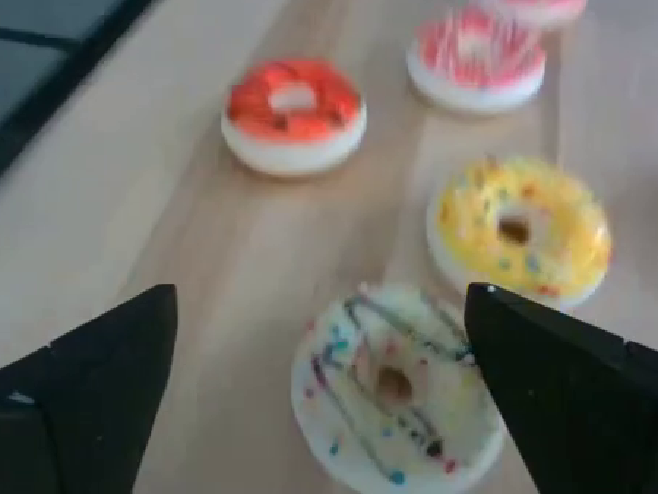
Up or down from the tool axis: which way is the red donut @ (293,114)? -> up
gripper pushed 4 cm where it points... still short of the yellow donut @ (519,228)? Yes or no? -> no
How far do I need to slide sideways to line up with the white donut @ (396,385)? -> right 1.3 cm
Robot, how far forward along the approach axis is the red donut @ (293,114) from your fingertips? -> 6.2 cm
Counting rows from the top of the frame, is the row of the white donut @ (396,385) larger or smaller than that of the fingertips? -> larger
